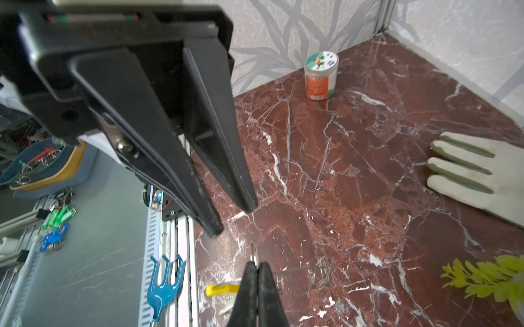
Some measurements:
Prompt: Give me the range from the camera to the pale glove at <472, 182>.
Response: 32.3 centimeters.

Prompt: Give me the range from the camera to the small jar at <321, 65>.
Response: 46.9 centimeters.

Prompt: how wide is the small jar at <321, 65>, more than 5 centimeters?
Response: Yes.

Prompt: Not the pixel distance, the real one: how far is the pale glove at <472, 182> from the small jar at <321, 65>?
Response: 37.0 centimeters.

